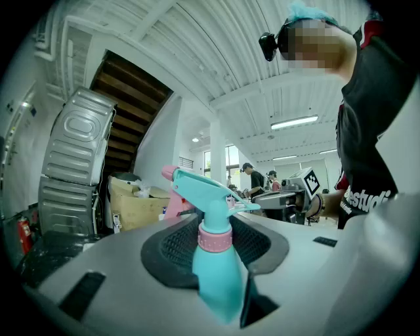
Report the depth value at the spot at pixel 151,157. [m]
Approximately 1.629 m.
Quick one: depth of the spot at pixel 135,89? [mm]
Looks like 1146 mm.
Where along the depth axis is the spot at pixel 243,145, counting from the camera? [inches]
149.2 in or so.
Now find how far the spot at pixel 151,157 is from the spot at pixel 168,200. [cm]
Around 115.1 cm.
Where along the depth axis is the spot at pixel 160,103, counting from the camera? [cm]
Roughly 153.2 cm from the viewpoint.
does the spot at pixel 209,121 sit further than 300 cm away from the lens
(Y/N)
N
